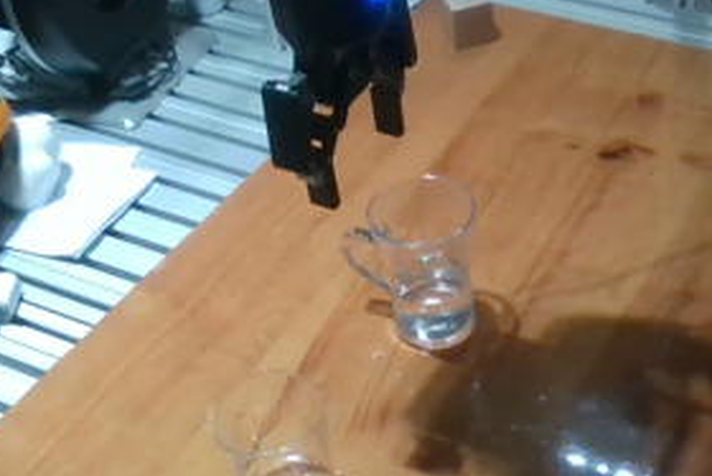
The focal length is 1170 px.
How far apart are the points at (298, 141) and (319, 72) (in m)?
0.045
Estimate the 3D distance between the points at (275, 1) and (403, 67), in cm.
13.2
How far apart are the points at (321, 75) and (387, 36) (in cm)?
10.2
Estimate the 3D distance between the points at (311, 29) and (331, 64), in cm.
3.1
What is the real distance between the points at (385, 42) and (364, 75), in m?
0.059
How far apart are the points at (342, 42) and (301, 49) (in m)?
0.028
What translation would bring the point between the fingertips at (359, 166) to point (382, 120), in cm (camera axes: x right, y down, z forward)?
1.4, -3.8, 2.0
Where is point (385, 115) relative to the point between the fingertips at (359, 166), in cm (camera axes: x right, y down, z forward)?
1.7, -4.0, 1.5
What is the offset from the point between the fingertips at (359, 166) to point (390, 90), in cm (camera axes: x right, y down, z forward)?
2.2, -5.4, -0.3
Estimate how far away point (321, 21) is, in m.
0.712
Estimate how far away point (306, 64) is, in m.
0.738
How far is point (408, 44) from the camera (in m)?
0.819
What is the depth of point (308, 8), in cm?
70.7
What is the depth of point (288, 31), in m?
0.728
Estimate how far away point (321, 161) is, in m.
0.766
